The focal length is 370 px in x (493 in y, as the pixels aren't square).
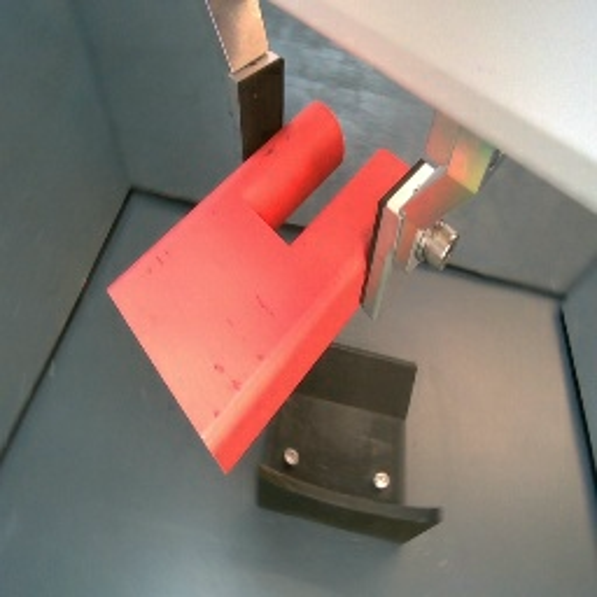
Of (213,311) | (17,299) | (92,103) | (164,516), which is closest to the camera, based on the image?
(213,311)

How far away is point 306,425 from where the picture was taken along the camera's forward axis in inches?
12.52

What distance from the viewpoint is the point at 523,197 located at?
0.392m

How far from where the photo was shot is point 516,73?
5.6 cm

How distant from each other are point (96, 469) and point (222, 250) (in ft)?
0.795

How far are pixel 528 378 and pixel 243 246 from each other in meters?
0.349

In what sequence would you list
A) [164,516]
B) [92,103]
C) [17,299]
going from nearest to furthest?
[164,516] < [17,299] < [92,103]

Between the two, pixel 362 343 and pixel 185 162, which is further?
pixel 185 162

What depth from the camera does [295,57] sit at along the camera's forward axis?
389 mm

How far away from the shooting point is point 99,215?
1.262ft

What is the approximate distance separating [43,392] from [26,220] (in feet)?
0.389

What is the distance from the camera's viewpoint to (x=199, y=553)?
0.907ft

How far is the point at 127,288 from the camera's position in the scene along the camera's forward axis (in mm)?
126

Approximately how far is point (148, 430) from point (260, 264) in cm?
23.5

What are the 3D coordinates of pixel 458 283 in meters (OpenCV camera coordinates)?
(0.186, -0.015, 0.407)

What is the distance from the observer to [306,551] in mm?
283

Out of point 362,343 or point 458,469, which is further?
point 362,343

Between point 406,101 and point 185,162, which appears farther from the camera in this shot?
point 185,162

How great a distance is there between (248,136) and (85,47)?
359 millimetres

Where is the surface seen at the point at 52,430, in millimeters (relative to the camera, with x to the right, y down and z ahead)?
(-203, 82, 307)

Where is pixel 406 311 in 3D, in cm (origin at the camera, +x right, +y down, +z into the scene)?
(12.2, 0.8, 38.5)

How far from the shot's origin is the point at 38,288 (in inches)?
12.92
